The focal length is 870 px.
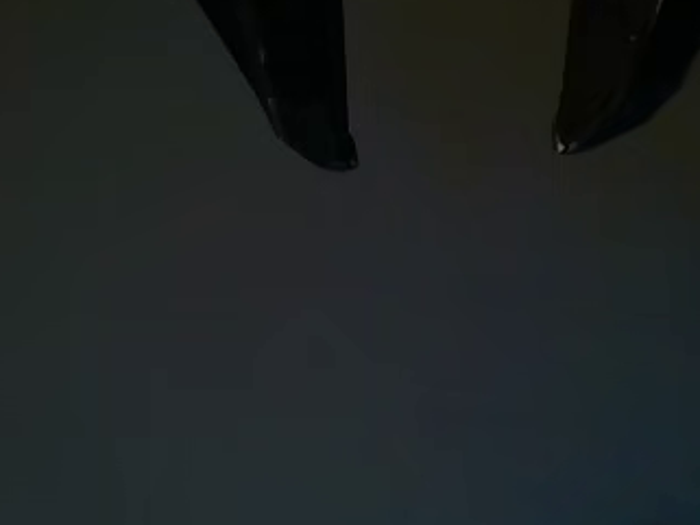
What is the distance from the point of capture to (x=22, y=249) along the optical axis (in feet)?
1.246

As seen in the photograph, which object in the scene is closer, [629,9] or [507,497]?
[629,9]

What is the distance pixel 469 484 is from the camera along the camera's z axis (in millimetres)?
354

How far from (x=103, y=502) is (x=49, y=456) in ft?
0.092

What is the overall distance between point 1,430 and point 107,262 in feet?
0.275

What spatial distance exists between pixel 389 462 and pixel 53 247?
6.74 inches

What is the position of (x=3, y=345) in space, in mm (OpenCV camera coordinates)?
(-139, 33, 356)

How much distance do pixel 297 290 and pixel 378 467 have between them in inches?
3.42

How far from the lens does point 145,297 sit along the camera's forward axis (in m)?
0.377

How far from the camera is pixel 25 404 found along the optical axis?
1.131 ft

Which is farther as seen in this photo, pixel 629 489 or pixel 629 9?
pixel 629 489

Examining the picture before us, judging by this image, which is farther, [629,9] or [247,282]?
[247,282]

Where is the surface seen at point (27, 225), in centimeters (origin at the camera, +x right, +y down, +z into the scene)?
(-14.0, -1.6, 38.6)

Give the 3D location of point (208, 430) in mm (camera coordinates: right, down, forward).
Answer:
(-56, 67, 350)

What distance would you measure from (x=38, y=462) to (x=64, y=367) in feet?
0.133

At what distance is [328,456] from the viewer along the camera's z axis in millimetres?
352

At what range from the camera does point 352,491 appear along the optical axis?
34.6 centimetres

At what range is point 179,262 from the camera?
38.8 cm

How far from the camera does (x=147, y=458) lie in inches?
13.39

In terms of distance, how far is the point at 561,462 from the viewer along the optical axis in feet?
1.195

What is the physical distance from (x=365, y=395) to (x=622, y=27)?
29.5 cm
